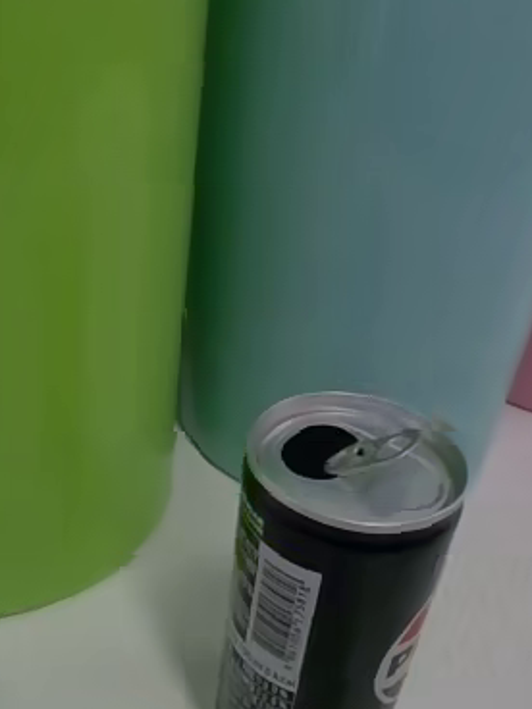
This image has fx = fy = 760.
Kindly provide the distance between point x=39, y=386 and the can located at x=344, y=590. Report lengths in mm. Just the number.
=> 104
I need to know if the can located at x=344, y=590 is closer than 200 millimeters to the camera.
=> Yes.
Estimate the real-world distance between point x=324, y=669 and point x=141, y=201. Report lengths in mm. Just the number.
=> 131
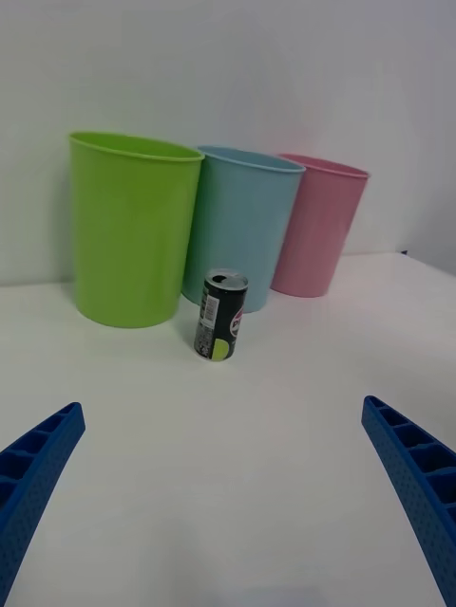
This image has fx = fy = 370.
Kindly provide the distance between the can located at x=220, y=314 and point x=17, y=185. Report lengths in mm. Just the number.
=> 321
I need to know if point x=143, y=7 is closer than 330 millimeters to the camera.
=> No.
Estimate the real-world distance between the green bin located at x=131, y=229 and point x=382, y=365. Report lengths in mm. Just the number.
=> 375
